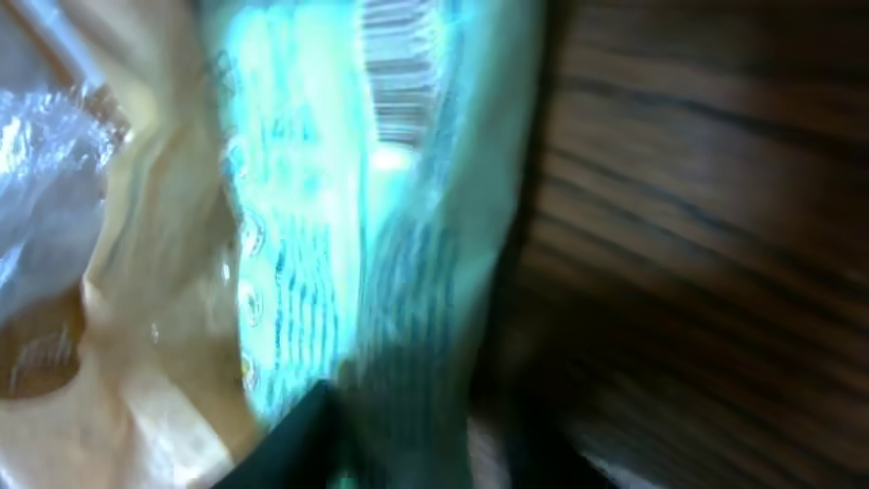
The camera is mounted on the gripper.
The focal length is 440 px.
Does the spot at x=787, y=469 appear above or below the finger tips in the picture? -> Below.
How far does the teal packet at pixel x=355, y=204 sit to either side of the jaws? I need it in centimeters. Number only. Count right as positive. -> -1.4
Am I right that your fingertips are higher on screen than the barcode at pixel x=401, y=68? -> No.
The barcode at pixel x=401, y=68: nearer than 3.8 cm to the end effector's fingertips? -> No.
